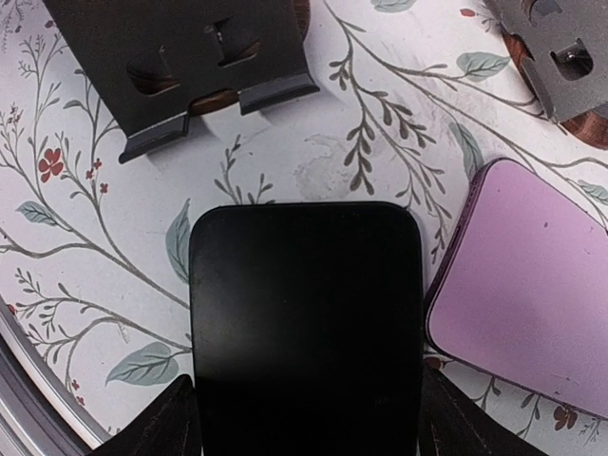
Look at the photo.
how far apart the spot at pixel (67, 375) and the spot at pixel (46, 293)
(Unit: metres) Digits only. 0.035
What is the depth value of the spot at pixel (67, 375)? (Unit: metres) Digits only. 0.097
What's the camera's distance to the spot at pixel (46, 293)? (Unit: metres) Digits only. 0.101
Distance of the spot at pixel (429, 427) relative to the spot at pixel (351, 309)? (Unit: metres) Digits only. 0.047
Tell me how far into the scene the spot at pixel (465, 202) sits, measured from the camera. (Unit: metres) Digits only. 0.102
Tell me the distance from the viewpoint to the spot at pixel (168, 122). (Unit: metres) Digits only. 0.098
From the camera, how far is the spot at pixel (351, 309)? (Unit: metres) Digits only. 0.090
